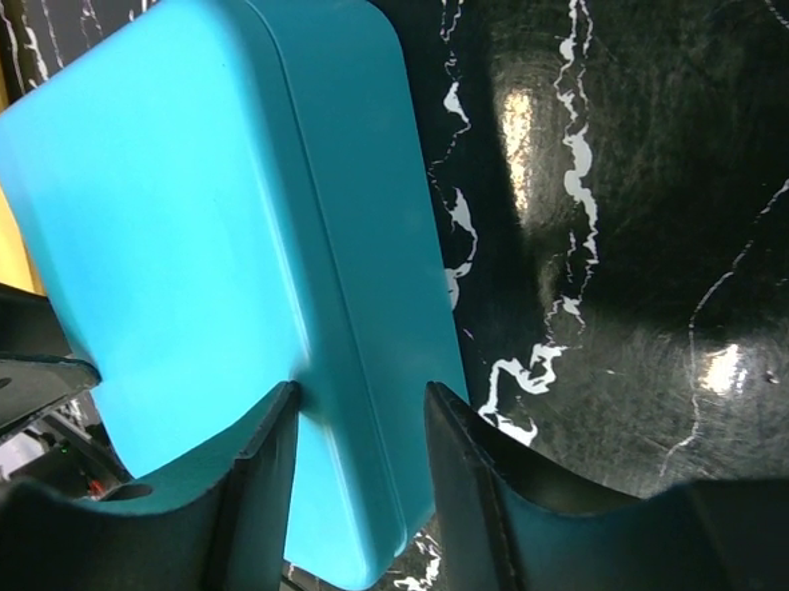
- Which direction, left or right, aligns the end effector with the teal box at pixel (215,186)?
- That's left.
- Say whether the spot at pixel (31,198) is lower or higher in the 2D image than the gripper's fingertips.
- The spot at pixel (31,198) is higher in the 2D image.
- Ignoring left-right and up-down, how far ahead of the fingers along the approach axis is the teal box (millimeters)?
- 35 mm more.
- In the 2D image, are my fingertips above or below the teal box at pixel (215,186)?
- In the 2D image, the fingertips are below the teal box at pixel (215,186).
